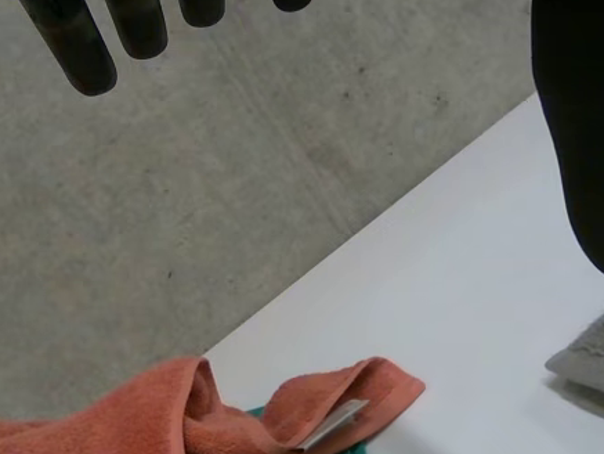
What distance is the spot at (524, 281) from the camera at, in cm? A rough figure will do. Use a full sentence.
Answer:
The photo places the spot at (524, 281) at a depth of 37 cm.
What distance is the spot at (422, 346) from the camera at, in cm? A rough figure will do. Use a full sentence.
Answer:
The photo places the spot at (422, 346) at a depth of 37 cm.
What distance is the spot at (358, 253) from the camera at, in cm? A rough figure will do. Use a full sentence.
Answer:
The photo places the spot at (358, 253) at a depth of 62 cm.
